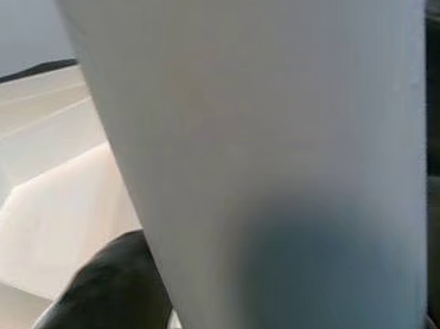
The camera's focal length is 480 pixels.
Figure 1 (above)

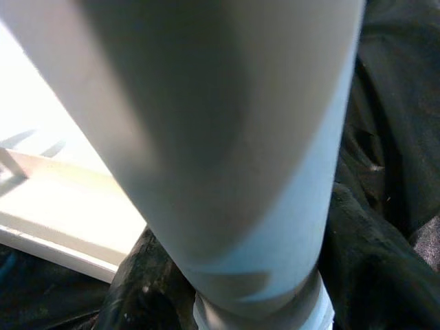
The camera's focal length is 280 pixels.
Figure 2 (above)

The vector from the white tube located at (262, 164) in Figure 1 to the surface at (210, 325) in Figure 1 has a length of 2 centimetres.
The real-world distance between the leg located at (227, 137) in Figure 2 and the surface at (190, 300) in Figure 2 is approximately 4 centimetres.
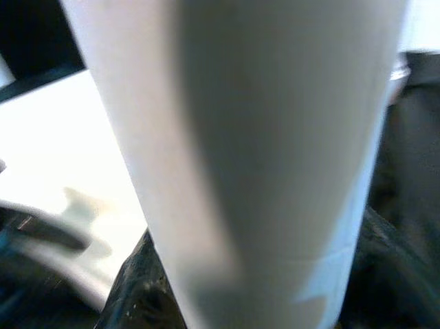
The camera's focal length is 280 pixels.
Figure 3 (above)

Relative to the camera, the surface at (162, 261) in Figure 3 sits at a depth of 7 centimetres.
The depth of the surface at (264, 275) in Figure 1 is 6 centimetres.
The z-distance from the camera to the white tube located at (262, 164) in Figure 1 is 5 centimetres.
